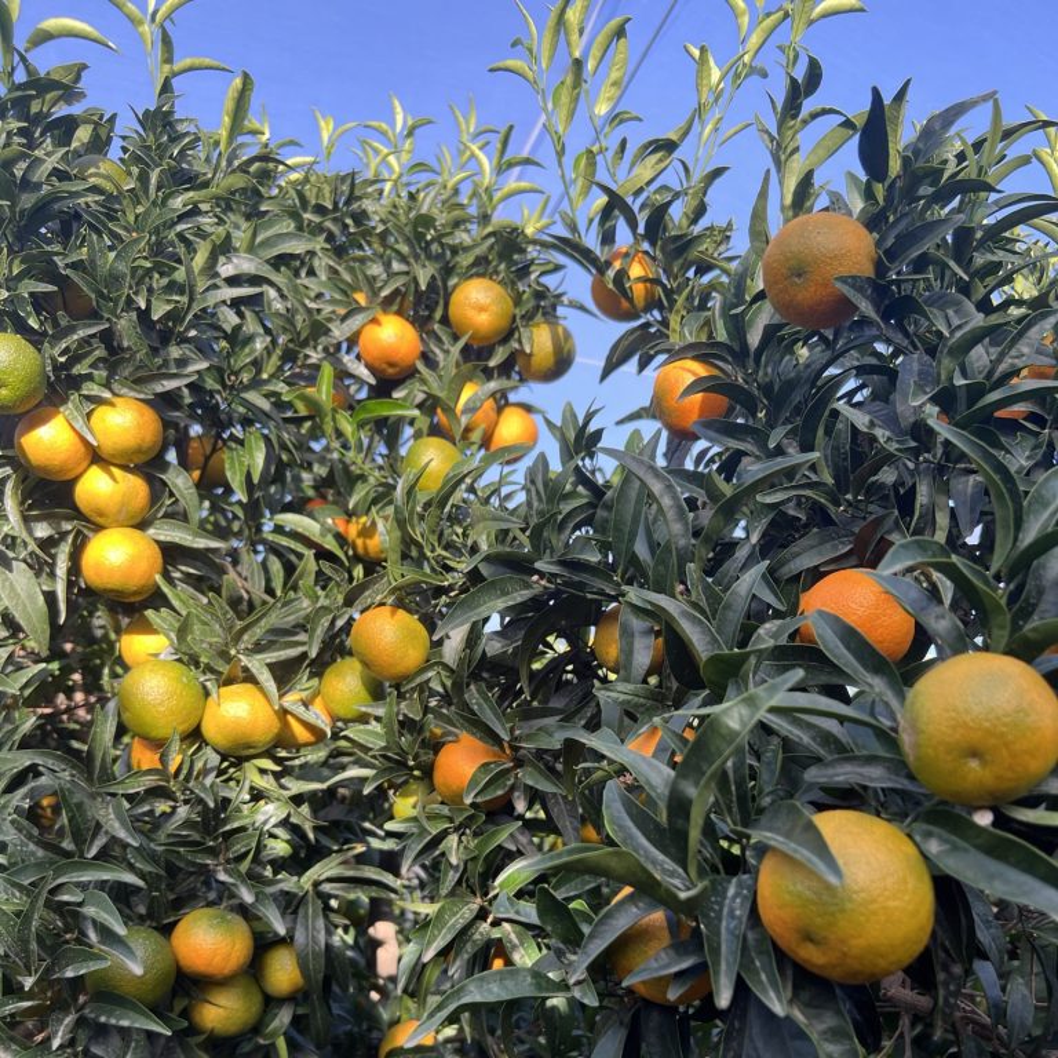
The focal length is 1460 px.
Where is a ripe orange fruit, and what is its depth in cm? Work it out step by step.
Location: (853, 905)
Edges: (761, 918), (931, 885)
Size in pixels = √((931 - 761)² + (918 - 885)²) = 173 px
Real size ≈ 7.5 cm
Distance = focal length × real size / size in pixels = 1460 × 7.5 / 173 = 63.3 cm
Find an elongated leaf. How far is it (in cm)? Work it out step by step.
Location: (65, 33)
Edges: (30, 33), (116, 46)
Size in pixels = √((116 - 30)² + (46 - 33)²) = 87 px
Real size ≈ 6.8 cm
Distance = focal length × real size / size in pixels = 1460 × 6.8 / 87 = 114.1 cm
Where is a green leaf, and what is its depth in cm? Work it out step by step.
Location: (486, 996)
Edges: (404, 1043), (559, 981)
Size in pixels = √((559 - 404)² + (1043 - 981)²) = 167 px
Real size ≈ 8.2 cm
Distance = focal length × real size / size in pixels = 1460 × 8.2 / 167 = 71.7 cm
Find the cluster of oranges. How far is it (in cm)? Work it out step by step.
Location: (204, 971)
Edges: (91, 971), (303, 977)
Size in pixels = √((303 - 91)² + (977 - 971)²) = 212 px
Real size ≈ 14.1 cm
Distance = focal length × real size / size in pixels = 1460 × 14.1 / 212 = 97.1 cm
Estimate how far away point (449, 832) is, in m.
0.950
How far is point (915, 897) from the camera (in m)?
0.626
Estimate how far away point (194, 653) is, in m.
1.040
